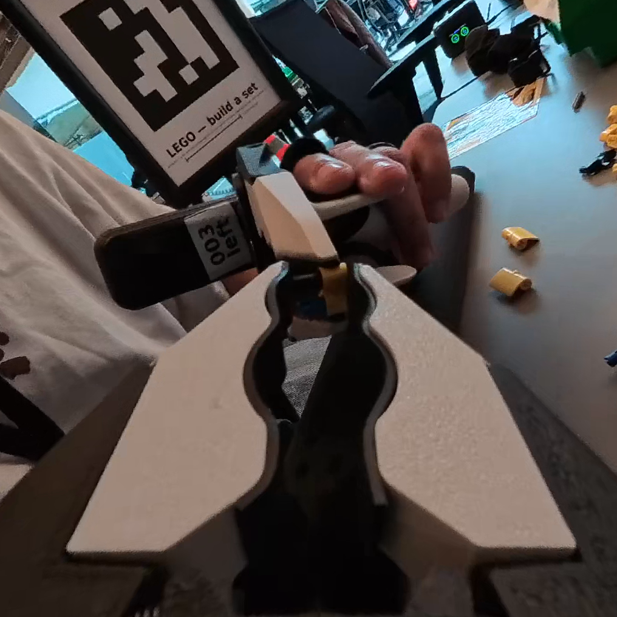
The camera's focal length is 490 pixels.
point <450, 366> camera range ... 0.094 metres
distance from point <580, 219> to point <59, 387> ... 0.350 metres
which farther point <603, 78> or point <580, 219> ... point <603, 78>
